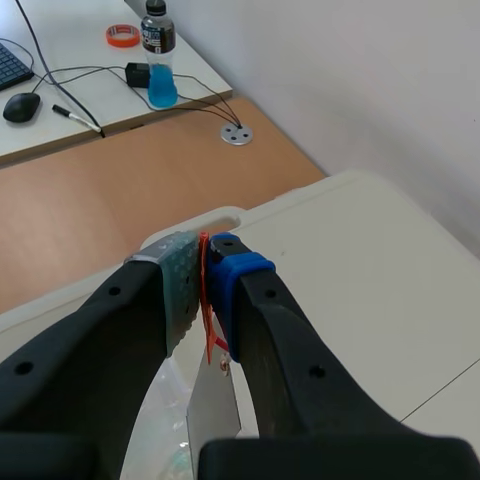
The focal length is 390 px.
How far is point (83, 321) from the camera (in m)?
0.08
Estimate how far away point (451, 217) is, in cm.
62.4
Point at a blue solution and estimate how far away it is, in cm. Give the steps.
Position in the image: (161, 92)
Opposite edges: (163, 65), (163, 107)
Size in the image = 107 − 65 = 42 px
Real size ≈ 9.1 cm
Depth = focal length × real size / size in the image = 390 × 9.1 / 42 = 84.5 cm
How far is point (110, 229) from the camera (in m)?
0.71
